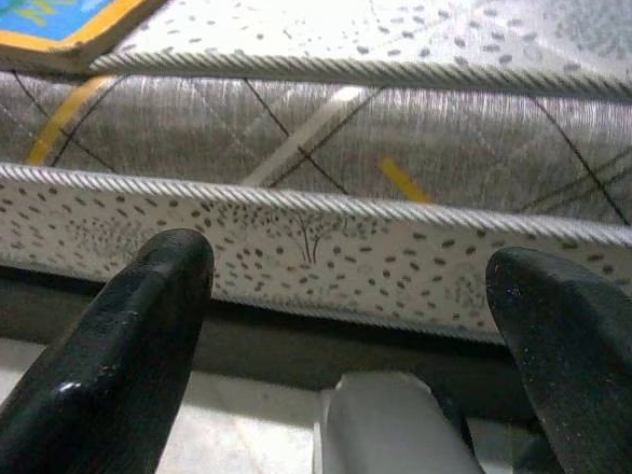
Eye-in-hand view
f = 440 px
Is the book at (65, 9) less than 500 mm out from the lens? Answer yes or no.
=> yes
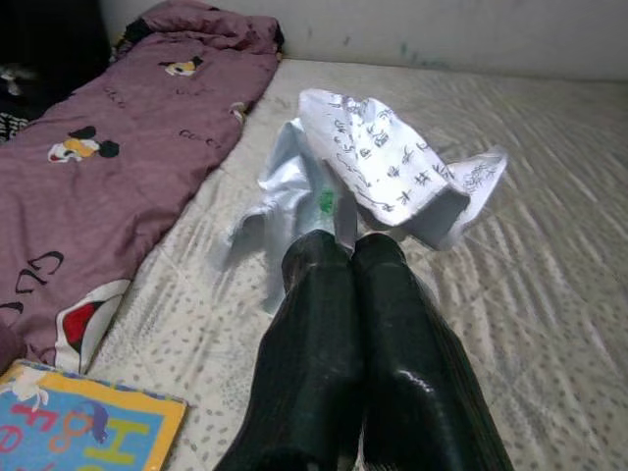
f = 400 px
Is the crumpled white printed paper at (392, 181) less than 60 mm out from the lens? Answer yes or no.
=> no
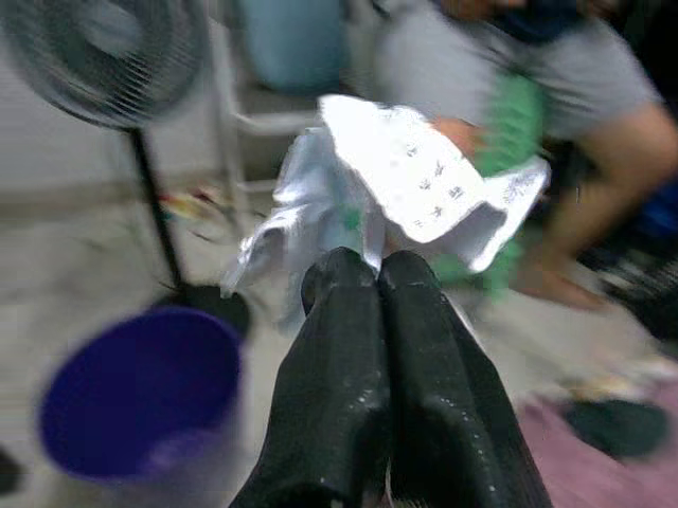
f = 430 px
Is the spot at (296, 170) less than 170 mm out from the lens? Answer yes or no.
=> yes
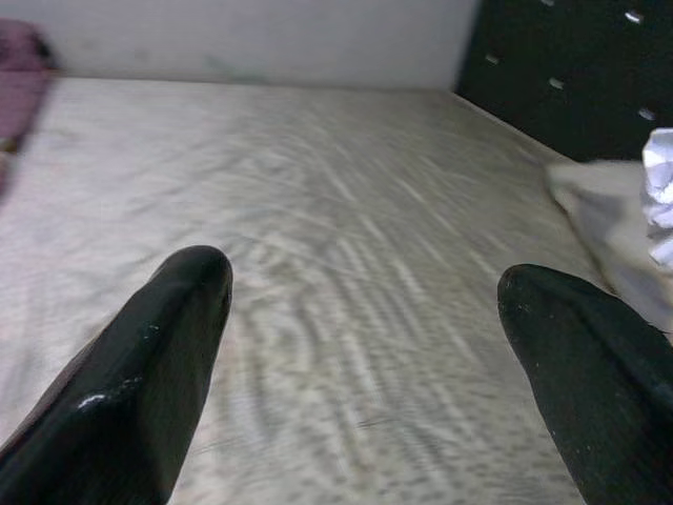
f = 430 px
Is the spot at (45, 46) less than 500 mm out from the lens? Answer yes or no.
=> no
